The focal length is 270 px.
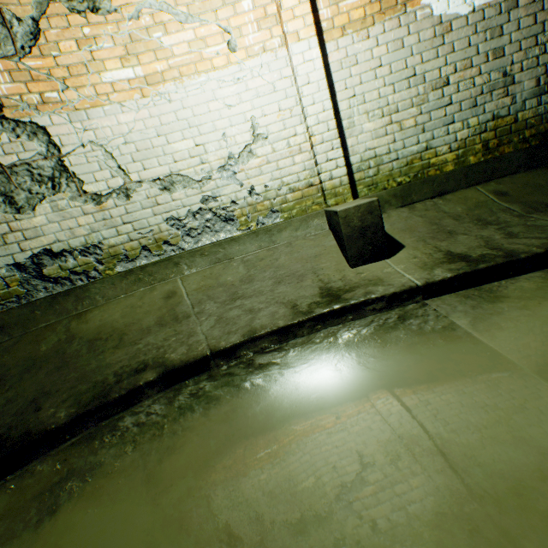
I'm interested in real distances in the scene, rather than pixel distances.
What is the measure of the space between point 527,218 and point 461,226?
456 millimetres

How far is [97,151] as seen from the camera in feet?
8.87

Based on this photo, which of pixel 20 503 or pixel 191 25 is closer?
pixel 20 503

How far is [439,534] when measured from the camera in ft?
2.22

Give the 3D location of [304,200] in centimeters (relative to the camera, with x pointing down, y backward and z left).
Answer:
(-83, -312, -35)

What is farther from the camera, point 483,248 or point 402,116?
point 402,116

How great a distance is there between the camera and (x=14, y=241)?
249cm

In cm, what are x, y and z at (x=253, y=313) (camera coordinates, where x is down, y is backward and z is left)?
(32, -217, 16)

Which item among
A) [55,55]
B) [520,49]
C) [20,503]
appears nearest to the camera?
[20,503]

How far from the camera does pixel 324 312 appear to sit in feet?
6.13

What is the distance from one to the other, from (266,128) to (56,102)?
1984 millimetres

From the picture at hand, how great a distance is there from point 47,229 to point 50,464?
2.12 m

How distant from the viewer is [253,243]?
10.1ft

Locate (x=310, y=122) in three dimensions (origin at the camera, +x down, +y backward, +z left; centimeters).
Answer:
(-153, -275, -37)

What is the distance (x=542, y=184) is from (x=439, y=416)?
2.92m

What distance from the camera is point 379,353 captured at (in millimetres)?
1445

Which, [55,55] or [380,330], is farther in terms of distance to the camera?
[55,55]

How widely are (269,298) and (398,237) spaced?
54.7 inches

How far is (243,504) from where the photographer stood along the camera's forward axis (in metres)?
0.89

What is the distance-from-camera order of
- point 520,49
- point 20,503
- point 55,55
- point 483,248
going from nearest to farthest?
point 20,503, point 483,248, point 55,55, point 520,49

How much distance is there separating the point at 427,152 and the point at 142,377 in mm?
3423

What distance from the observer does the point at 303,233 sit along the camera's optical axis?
3.10m

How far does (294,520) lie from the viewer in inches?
31.6
